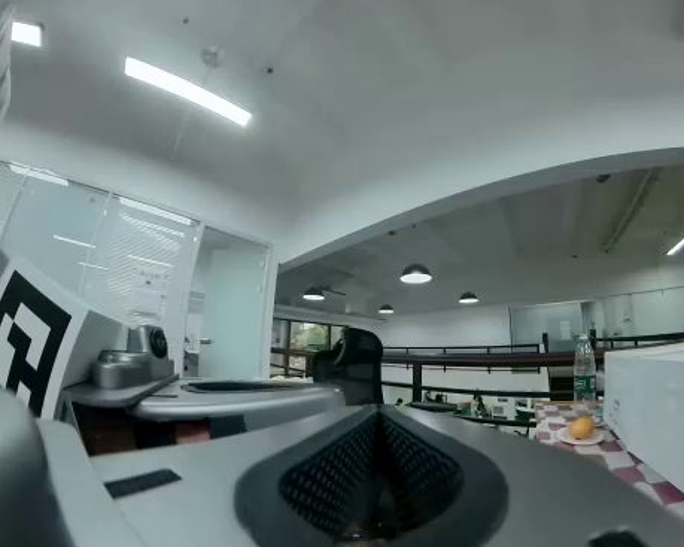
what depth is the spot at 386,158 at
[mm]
2200 mm
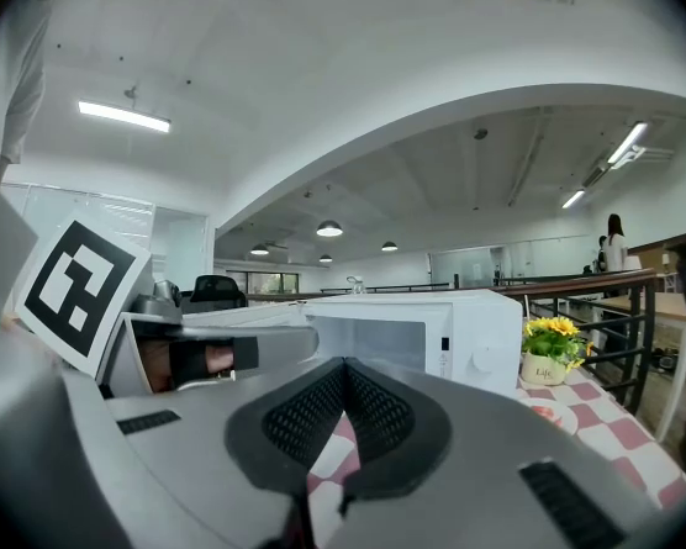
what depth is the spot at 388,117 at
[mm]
1073 mm
